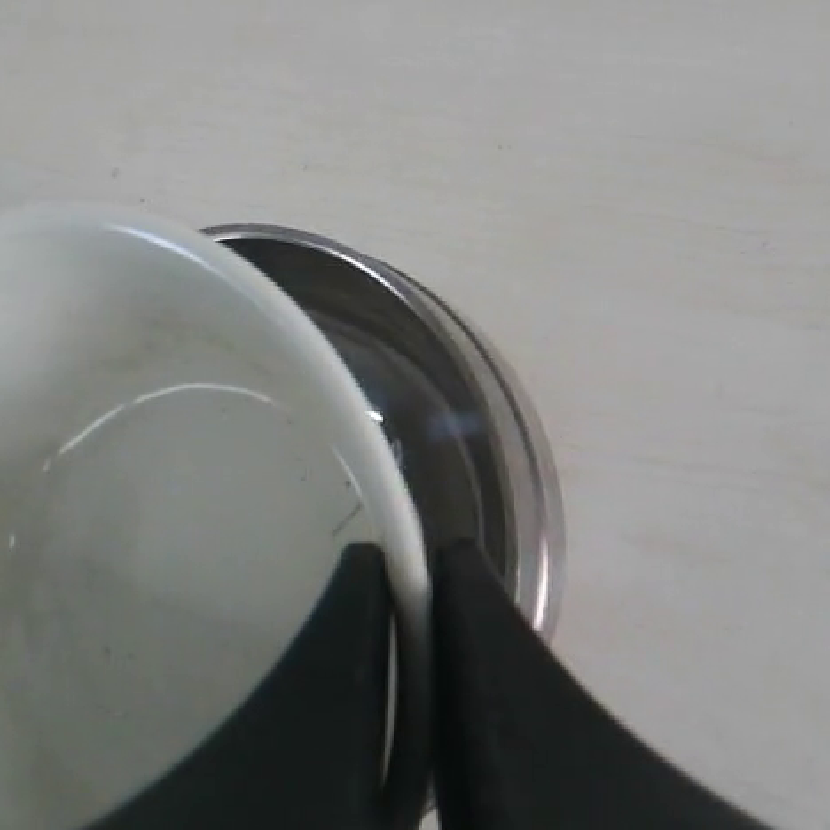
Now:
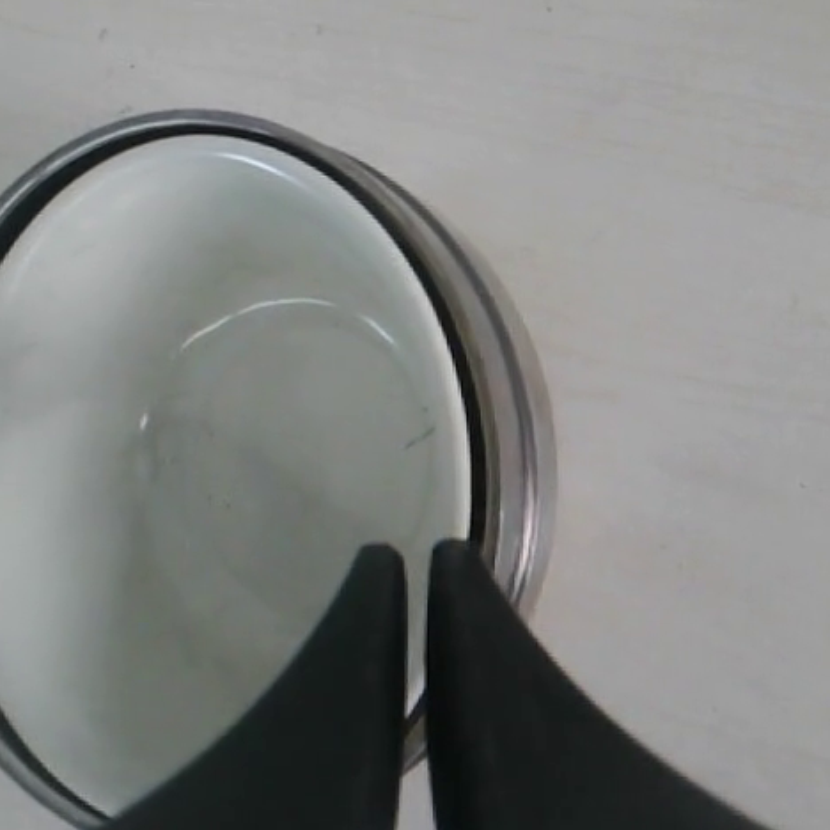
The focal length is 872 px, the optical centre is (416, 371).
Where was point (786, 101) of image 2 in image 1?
[708, 221]
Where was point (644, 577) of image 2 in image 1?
[612, 644]
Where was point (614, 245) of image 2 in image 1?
[570, 346]
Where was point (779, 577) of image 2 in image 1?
[730, 638]
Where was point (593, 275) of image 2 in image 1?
[553, 373]
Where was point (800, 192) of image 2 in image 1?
[725, 297]
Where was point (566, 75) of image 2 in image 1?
[521, 202]
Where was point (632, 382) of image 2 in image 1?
[592, 466]
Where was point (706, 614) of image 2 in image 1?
[669, 676]
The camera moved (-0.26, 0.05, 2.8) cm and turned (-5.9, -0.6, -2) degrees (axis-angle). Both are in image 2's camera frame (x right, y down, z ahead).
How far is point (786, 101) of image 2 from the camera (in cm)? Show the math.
Same point in image 1: (708, 221)
Lens distortion: small
With the camera's turn undone = (708, 221) rotated by (5.9, 0.6, 2) degrees = (732, 137)
Disparity in x = 732 − 786 = -54 px
Pixels from centre = 732 − 416 = 316 px
Depth = (focal length × move right − pixels from centre × move ahead) ÷ disparity = (872 × (-0.26) − 316 × 2.8) ÷ (-54) = (-226.72 − 884.8) ÷ (-54) = -1111.52 ÷ (-54) = 20.6 cm
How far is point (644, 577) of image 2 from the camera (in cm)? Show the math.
Same point in image 1: (612, 644)
Lens distortion: small
With the camera's turn undone = (612, 644) rotated by (5.9, 0.6, 2) degrees = (608, 555)
Disparity in x = 608 − 644 = -36 px
Pixels from centre = 608 − 416 = 192 px
Depth = (focal length × move right − pixels from centre × move ahead) ÷ disparity = (872 × (-0.26) − 192 × 2.8) ÷ (-36) = (-226.72 − 537.6) ÷ (-36) = -764.32 ÷ (-36) = 21.2 cm
